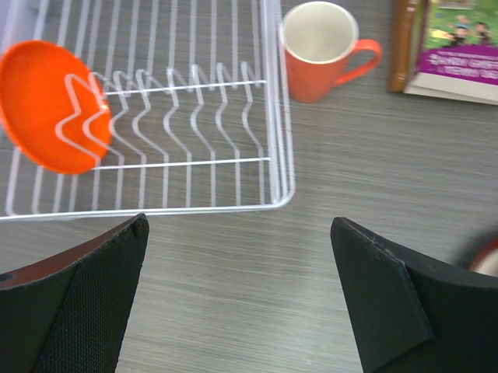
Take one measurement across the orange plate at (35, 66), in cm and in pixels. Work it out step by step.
True size ≈ 14.4 cm
Edge pixels: (55, 45), (55, 171)
Size in the image = 171 − 45 = 126 px
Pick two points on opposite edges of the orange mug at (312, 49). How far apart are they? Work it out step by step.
True size ≈ 8.4 cm
Edge pixels: (286, 65), (357, 25)
Size in the image = √((357 − 286)² + (65 − 25)²) = 81 px
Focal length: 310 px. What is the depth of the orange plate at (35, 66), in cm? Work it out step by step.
Distance from the camera = focal length × true size ÷ size in the image = 310 × 14.4 ÷ 126 = 35.4 cm
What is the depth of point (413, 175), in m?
0.383
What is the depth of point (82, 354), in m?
0.088
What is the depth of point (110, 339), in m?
0.108
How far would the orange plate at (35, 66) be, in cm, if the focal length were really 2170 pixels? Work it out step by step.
Distance from the camera = focal length × true size ÷ size in the image = 2170 × 14.4 ÷ 126 = 248.0 cm
